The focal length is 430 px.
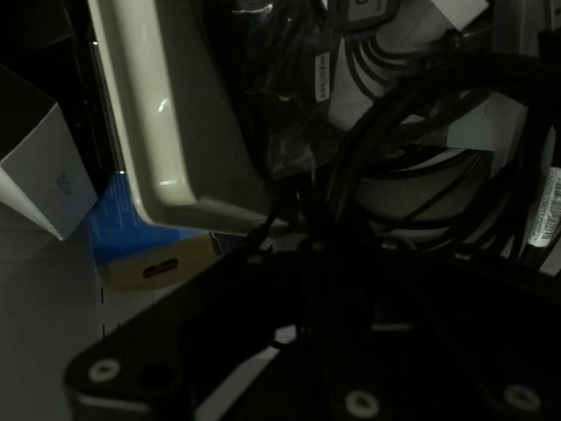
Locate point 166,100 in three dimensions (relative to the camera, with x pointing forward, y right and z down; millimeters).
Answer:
(140, -38, -36)

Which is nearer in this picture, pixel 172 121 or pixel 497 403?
pixel 497 403

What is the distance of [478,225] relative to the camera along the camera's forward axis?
248mm

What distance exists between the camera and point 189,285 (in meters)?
0.11

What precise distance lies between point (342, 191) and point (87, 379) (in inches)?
4.02

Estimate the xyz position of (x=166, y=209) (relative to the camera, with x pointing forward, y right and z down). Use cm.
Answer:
(15.5, -4.2, -0.1)

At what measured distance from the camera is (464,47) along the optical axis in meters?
0.20

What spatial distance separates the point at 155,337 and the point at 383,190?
234 millimetres

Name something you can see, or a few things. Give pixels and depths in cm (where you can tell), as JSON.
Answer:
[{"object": "bin wall", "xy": [151, 117], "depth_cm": 14.2}, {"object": "tilted white box", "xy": [45, 181]}, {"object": "looped black cable", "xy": [385, 111]}]

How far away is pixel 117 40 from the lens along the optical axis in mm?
135

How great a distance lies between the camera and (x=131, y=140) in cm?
14.0

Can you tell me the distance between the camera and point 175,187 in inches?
5.83

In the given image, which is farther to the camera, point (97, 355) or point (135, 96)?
point (135, 96)

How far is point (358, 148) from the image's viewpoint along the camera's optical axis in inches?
5.94

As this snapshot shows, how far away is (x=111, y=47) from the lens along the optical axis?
132 mm

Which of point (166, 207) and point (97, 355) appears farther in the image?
point (166, 207)

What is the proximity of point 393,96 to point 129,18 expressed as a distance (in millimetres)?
91

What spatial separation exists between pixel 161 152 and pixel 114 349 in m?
0.08
